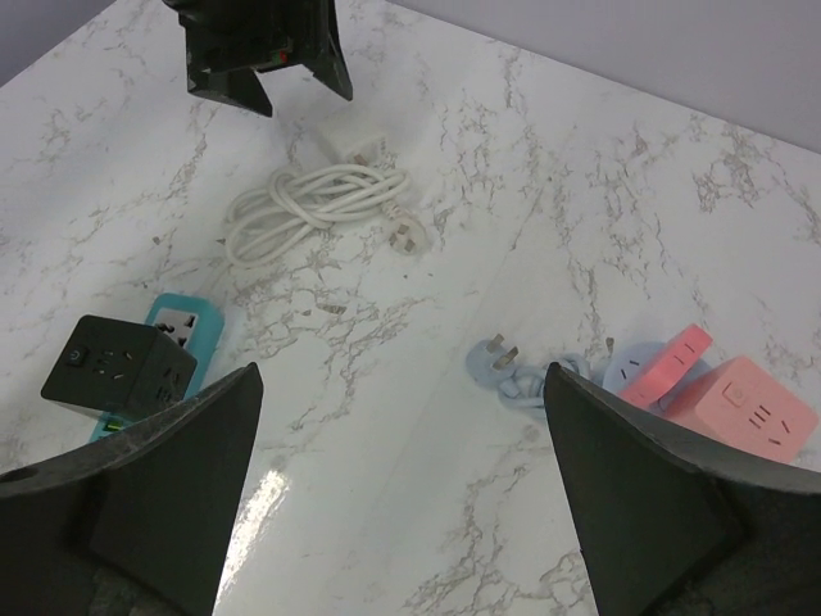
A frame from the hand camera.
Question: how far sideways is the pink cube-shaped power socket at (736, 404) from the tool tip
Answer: 20.7 centimetres to the right

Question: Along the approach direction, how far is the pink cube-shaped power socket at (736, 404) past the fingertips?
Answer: about 7.3 centimetres

